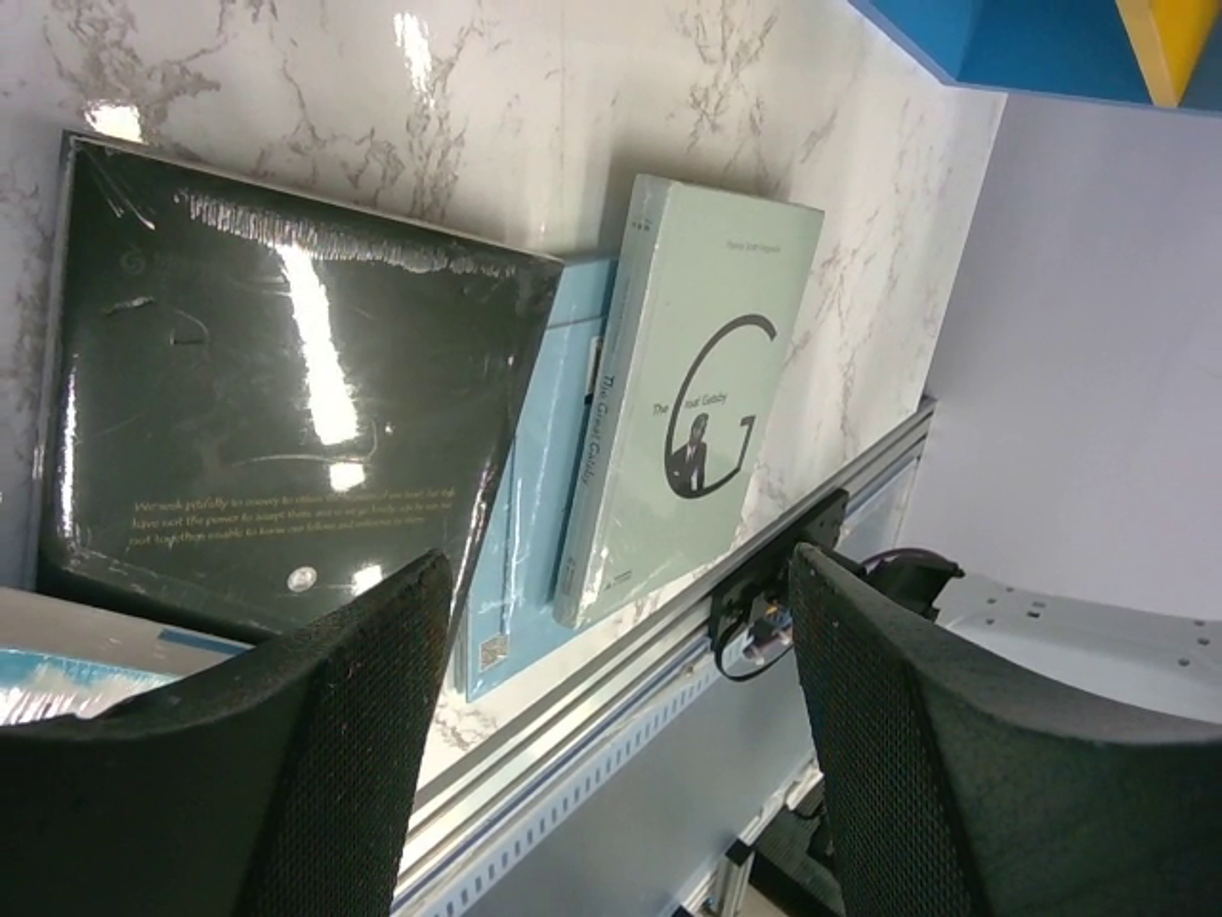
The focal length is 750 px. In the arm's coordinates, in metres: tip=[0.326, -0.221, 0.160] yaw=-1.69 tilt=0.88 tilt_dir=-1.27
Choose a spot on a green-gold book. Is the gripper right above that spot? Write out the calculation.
Green-gold book: pixel (715, 262)
Where the gripper would land: (302, 374)
Error right in the image ≈ 0.194 m
Error up in the image ≈ -0.010 m (measured parallel to the ground, though from here the point appears above the landing spot)
Image right, in the arm's axes = (cos(yaw), sin(yaw)) = (cos(-1.69), sin(-1.69)) = (-0.119, -0.993)
Image up, in the arm's axes = (-sin(yaw), cos(yaw)) = (0.993, -0.119)
Move = error right * image right + error up * image up = 0.194 * (-0.119, -0.993) + (-0.010) * (0.993, -0.119) = (-0.033, -0.191) m
Target = tip + move = (0.326, -0.221) + (-0.033, -0.191) = (0.293, -0.412) m
Length of the move = sqrt((-0.033)^2 + (-0.191)^2) = 0.194 m
Lined up (within 0.02 m)? 0.194 >= 0.02, so no
